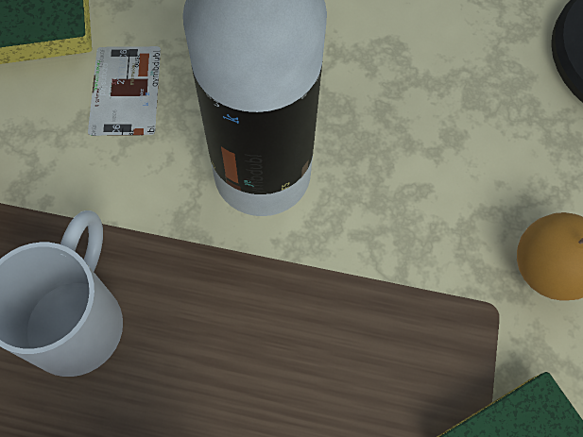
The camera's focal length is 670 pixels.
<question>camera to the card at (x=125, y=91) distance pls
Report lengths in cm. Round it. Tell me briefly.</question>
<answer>The card at (x=125, y=91) lies at roughly 55 centimeters from the camera.</answer>
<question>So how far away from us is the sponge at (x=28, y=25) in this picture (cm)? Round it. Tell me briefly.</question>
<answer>The sponge at (x=28, y=25) has a depth from the camera of 54 centimeters.</answer>
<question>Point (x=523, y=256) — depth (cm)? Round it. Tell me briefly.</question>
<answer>From the viewpoint of this photo, point (x=523, y=256) is 46 centimeters away.</answer>
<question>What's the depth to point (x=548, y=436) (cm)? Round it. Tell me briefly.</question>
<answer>Point (x=548, y=436) lies at roughly 42 centimeters from the camera.</answer>
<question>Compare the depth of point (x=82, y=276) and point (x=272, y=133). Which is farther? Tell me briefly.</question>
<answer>When point (x=82, y=276) and point (x=272, y=133) are compared by camera distance, the farther is point (x=82, y=276).</answer>
